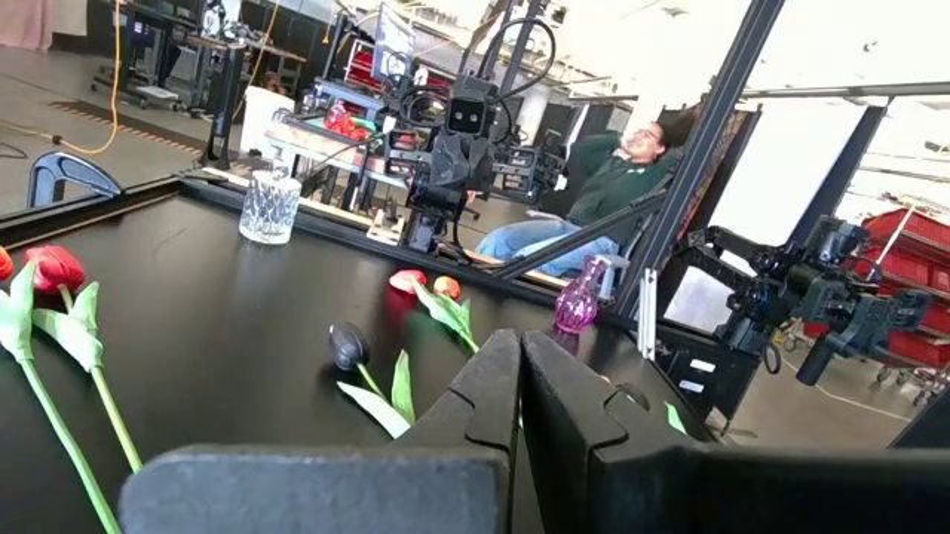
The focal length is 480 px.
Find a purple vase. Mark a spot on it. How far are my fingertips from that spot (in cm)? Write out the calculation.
Where the fingertips would meet: at (522, 355), depth ~ 11.0 cm
Purple vase: at (575, 306), depth ~ 69.5 cm
Forward = object depth - fingertip depth = 69.5 - 11.0 = 58.5 cm
Right of the fingertips ~ 13.0 cm
Down from the fingertips ~ 3.2 cm
Total distance = sqrt(forward**2 + right**2 + down**2) = sqrt(58.5**2 + 13.0**2 + 3.2**2) = 60.0 cm
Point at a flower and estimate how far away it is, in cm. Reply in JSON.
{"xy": [57, 273], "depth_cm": 37.9}
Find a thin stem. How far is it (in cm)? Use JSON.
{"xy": [129, 451], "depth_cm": 27.2}
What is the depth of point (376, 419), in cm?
37.2
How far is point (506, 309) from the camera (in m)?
0.705
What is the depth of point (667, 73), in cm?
436.9
